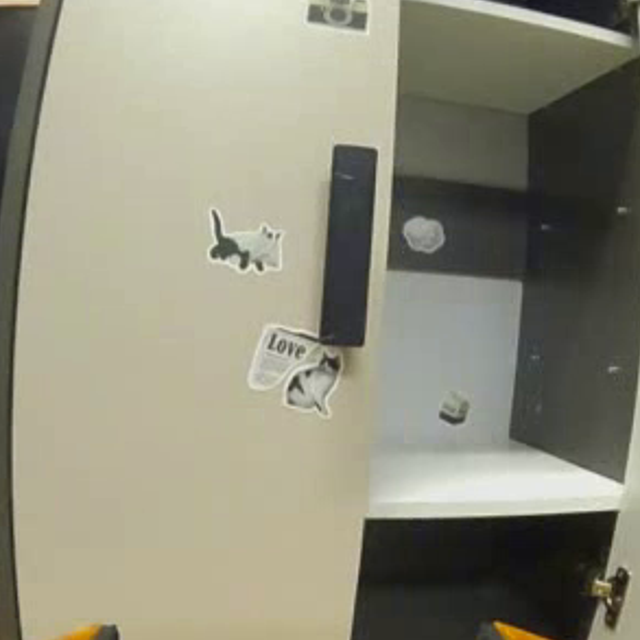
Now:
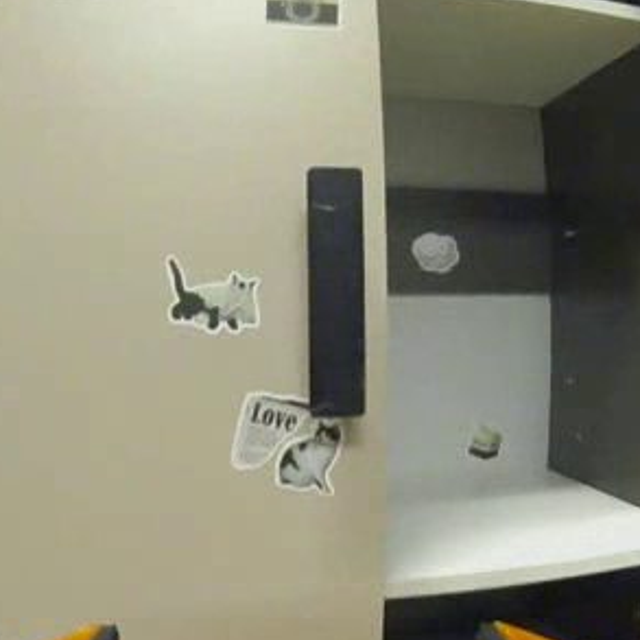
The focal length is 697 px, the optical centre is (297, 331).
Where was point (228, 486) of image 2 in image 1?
[241, 406]
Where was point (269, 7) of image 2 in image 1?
[310, 10]
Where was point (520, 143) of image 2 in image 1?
[509, 144]
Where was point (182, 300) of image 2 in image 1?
[219, 243]
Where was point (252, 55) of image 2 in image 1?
[292, 50]
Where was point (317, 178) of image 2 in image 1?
[341, 153]
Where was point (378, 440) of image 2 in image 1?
[370, 379]
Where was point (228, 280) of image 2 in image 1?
[259, 230]
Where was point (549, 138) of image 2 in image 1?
[534, 142]
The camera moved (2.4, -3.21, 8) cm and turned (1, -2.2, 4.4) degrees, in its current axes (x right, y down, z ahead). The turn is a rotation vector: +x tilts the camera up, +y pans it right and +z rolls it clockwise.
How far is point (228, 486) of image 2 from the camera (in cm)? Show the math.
Match in image 1: (241, 406)
Lens distortion: too large to triangulate
Estimated depth ≈ 37.9 cm
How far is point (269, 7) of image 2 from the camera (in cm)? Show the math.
Match in image 1: (310, 10)
Lens distortion: too large to triangulate
Estimated depth ≈ 37.4 cm
